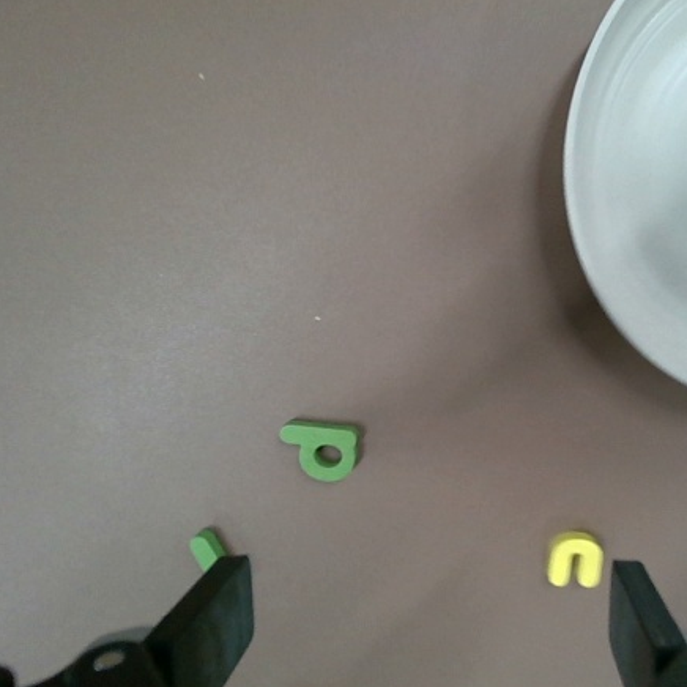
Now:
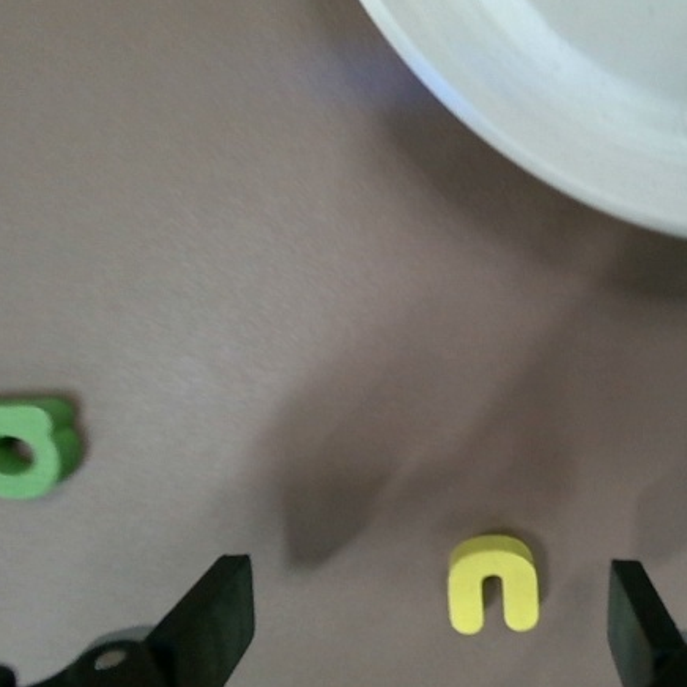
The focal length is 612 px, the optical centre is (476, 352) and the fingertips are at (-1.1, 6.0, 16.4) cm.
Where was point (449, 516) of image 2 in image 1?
[554, 517]
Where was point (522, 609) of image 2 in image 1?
[590, 574]
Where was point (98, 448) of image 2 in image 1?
[371, 456]
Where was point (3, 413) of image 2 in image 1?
[331, 432]
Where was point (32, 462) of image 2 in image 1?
[339, 461]
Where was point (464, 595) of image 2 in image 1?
[560, 563]
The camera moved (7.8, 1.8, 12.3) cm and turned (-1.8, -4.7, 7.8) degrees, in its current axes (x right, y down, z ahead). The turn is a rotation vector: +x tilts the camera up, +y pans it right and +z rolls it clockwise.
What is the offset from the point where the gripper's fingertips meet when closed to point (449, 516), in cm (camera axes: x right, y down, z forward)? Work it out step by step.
Match in image 1: (554, 517)
Lens distortion: small
Without the rotation = (554, 517) rotated by (1.8, 4.7, -7.8) degrees = (625, 483)
Disparity in x = 625 - 449 = 176 px
Pixels from centre = 625 - 476 = 149 px
Depth = (focal length × move right - pixels from centre × move ahead) / disparity = (612 × 7.8 - 149 × 12.3) / 176 = (4773.6 - 1832.7) / 176 = 2940.9 / 176 = 16.7 cm
Right of the camera = (x - centre x) × depth / focal length = (449 - 476) × 16.7 / 612 = -0.7 cm
Down from the camera = (y - centre y) × depth / focal length = (516 - 352) × 16.7 / 612 = 4.5 cm
From the fingertips = (right, down, depth) - fingertips = (-0.7, 4.5, 16.7) - (-1.1, 6.0, 16.4) = (0.4, -1.5, 0.3) cm
Between the fingers? maybe
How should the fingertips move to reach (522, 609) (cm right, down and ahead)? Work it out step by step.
Match in image 1: (590, 574)
Lens distortion: small
Without the rotation = (590, 574) rotated by (1.8, 4.7, -7.8) degrees = (670, 536)
Disparity in x = 670 - 522 = 148 px
Pixels from centre = 670 - 476 = 194 px
Depth = (focal length × move right - pixels from centre × move ahead) / disparity = (612 × 7.8 - 194 × 12.3) / 148 = (4773.6 - 2386.2) / 148 = 2387.4 / 148 = 16.1 cm
Right of the camera = (x - centre x) × depth / focal length = (522 - 476) × 16.1 / 612 = 1.2 cm
Down from the camera = (y - centre y) × depth / focal length = (609 - 352) × 16.1 / 612 = 6.8 cm
From the fingertips = (right, down, depth) - fingertips = (1.2, 6.8, 16.1) - (-1.1, 6.0, 16.4) = (2.3, 0.8, -0.3) cm
Between the fingers? maybe
